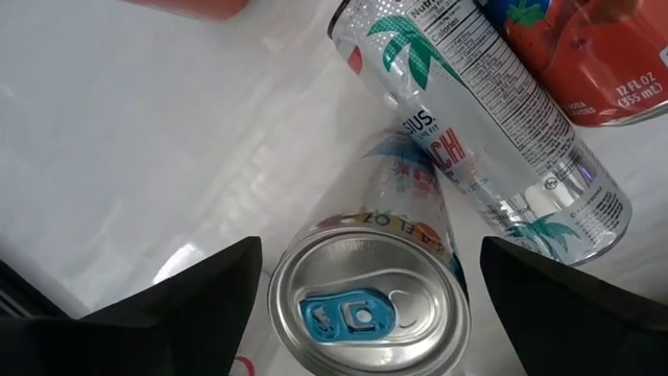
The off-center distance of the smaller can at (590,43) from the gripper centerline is 0.08 m to the right.
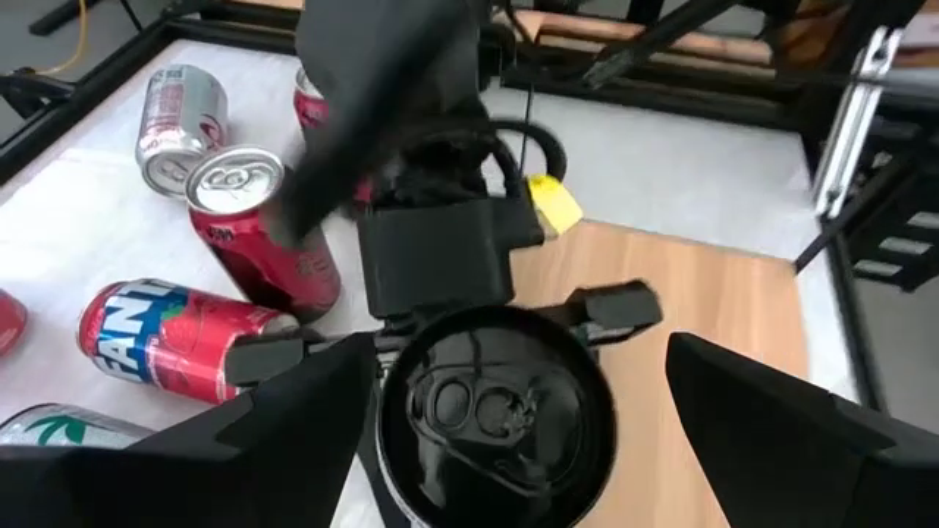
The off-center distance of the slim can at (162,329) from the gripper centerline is 0.19 m to the left.
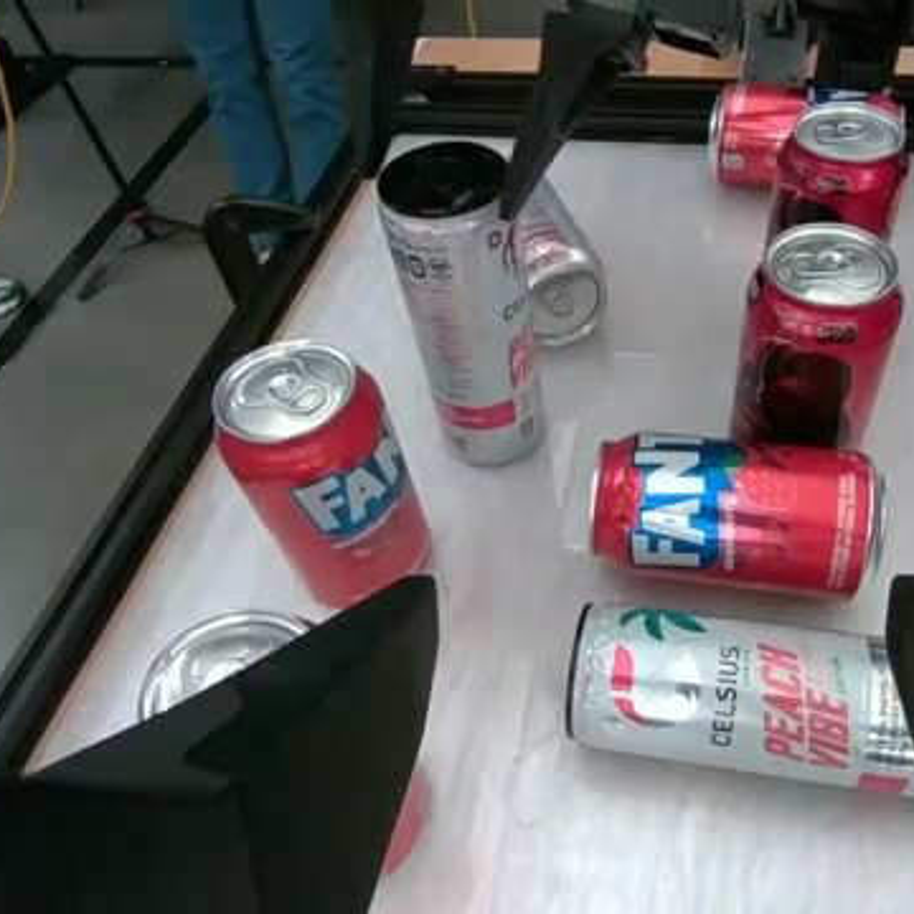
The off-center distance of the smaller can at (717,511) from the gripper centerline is 0.05 m to the right.
